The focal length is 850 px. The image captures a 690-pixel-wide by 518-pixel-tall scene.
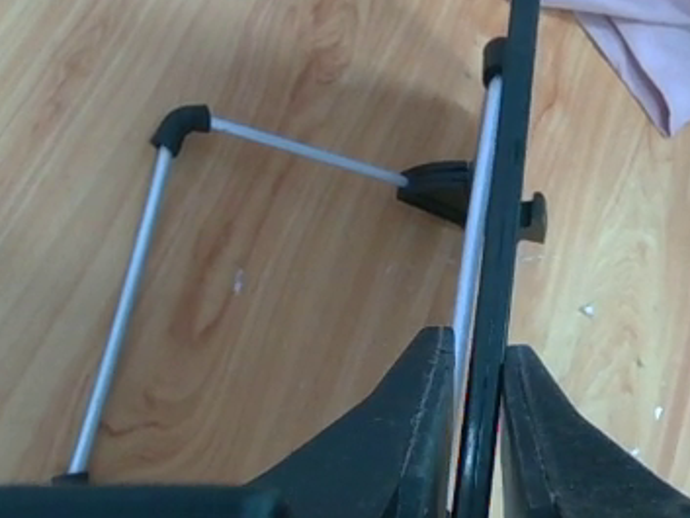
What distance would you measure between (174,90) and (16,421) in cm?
13.5

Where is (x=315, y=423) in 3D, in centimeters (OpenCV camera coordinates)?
(-1.0, 6.3, 33.1)

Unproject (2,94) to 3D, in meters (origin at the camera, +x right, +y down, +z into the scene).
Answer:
(-0.119, -0.058, 0.317)

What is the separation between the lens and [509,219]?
0.465 feet

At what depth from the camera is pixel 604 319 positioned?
0.404 metres

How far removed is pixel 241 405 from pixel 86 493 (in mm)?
290

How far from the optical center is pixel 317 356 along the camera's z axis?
33.8cm

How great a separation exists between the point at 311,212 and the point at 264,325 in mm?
52

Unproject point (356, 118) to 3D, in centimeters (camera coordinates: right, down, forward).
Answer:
(0.6, -6.2, 37.5)

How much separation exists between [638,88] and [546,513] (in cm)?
42.9

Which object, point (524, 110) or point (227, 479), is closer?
point (524, 110)

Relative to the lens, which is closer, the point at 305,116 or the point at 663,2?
the point at 305,116

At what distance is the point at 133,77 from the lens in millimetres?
338

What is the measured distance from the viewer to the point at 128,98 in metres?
0.335

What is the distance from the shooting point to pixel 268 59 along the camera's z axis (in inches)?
14.36

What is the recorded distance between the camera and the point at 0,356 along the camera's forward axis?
29.4cm

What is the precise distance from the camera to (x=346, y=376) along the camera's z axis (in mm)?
341

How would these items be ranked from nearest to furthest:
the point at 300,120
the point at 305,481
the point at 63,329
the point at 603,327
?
1. the point at 305,481
2. the point at 63,329
3. the point at 300,120
4. the point at 603,327

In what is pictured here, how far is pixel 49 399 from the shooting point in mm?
296

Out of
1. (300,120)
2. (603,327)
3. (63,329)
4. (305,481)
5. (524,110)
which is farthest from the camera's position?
(603,327)

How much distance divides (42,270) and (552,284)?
0.723 feet

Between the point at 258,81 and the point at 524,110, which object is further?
the point at 258,81

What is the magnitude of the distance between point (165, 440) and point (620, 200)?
25.8 centimetres
